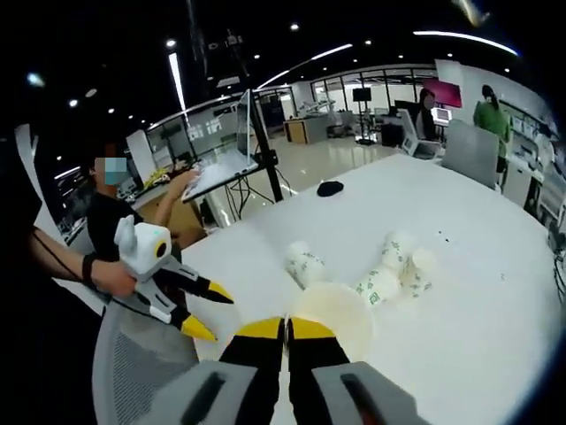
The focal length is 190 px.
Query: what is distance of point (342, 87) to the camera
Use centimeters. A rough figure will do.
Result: Around 414 centimeters.
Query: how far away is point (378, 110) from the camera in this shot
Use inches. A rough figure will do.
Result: 137 inches, roughly.
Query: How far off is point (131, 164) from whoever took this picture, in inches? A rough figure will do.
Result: Roughly 161 inches.
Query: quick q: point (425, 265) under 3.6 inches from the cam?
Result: no
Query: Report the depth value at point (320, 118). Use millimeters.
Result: Roughly 4227 millimeters.
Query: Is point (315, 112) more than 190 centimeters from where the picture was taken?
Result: yes
